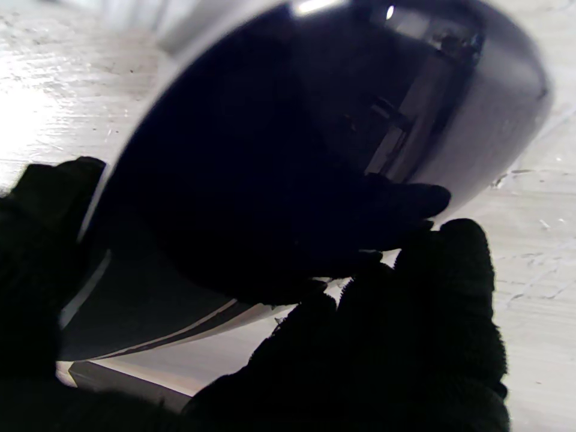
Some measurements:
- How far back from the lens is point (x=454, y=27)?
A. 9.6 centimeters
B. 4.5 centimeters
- A
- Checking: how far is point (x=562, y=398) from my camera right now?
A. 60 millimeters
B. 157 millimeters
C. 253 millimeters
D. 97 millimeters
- C
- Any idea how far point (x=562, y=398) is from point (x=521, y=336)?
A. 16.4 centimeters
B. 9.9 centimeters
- B
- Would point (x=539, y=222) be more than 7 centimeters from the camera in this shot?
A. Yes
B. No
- A
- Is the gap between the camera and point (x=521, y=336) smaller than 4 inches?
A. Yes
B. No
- B
